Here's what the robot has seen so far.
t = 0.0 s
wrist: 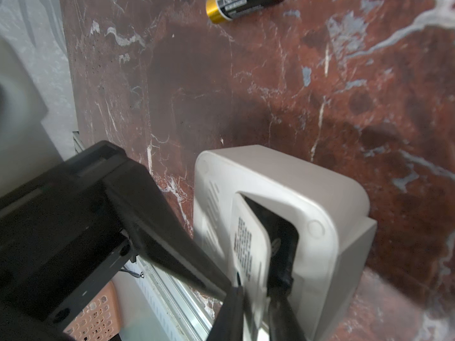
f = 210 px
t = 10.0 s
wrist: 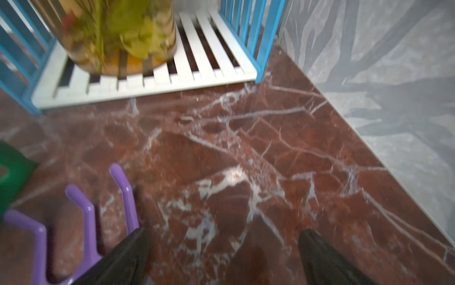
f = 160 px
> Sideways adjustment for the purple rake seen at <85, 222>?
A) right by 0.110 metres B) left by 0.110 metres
B
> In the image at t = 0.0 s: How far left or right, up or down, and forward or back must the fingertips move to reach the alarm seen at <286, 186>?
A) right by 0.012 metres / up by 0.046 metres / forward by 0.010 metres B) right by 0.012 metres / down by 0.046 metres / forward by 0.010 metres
A
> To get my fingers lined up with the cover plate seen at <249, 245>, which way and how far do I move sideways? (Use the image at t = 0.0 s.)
Left by 0.003 metres
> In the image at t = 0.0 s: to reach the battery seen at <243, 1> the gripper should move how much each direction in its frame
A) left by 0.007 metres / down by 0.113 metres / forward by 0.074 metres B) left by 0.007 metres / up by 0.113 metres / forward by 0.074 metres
B
